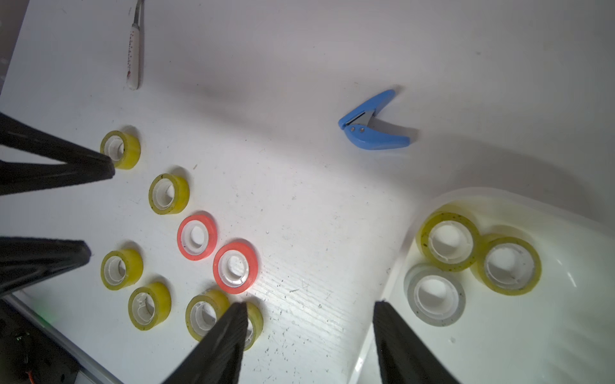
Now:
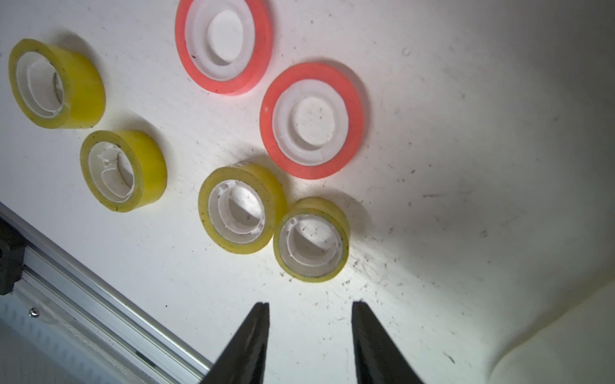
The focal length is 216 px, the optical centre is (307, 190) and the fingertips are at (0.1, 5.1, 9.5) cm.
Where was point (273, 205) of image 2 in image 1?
[219, 311]
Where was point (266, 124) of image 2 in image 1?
[216, 271]
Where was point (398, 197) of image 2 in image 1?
[279, 294]
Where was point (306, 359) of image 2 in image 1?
out of view
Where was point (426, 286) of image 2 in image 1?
[305, 342]
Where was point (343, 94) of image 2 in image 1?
[245, 253]
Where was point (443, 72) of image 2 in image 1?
[282, 238]
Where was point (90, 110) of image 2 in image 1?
[136, 276]
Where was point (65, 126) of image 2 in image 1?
[123, 287]
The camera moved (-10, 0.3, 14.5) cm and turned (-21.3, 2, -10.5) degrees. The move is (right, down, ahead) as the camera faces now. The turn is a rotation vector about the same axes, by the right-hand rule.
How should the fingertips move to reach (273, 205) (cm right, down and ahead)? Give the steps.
Same point in image 1: (219, 311)
Lens distortion: small
Corrected for the turn = (219, 311) rotated by (21.3, -2, 10.5) degrees = (208, 205)
Disparity in x = 208 - 273 = -65 px
Pixels from centre = 208 - 307 = -99 px
Depth = (focal length × move right - pixels from centre × move ahead) / disparity = (216 × (-10) - (-99) × 14.5) / (-65) = (-2160 - (-1435.5)) / (-65) = -724.5 / (-65) = 11.1 cm
Right of the camera = (x - centre x) × depth / focal length = (273 - 307) × 11.1 / 216 = -1.7 cm
Down from the camera = (y - centre y) × depth / focal length = (205 - 190) × 11.1 / 216 = 0.8 cm
From the fingertips = (right, down, depth) - fingertips = (-1.7, 0.8, 11.1) - (0.1, 5.1, 9.5) = (-1.8, -4.3, 1.6) cm
Between the fingers? no
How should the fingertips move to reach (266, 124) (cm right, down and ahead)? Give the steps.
Same point in image 1: (216, 271)
Lens distortion: small
Corrected for the turn = (216, 271) rotated by (21.3, -2, 10.5) degrees = (206, 171)
Disparity in x = 206 - 266 = -60 px
Pixels from centre = 206 - 307 = -101 px
Depth = (focal length × move right - pixels from centre × move ahead) / disparity = (216 × (-10) - (-101) × 14.5) / (-60) = (-2160 - (-1464.5)) / (-60) = -695.5 / (-60) = 11.6 cm
Right of the camera ≈ -2.2 cm
Down from the camera ≈ -3.3 cm
From the fingertips = (right, down, depth) - fingertips = (-2.2, -3.3, 11.6) - (0.1, 5.1, 9.5) = (-2.3, -8.4, 2.1) cm
Between the fingers? no
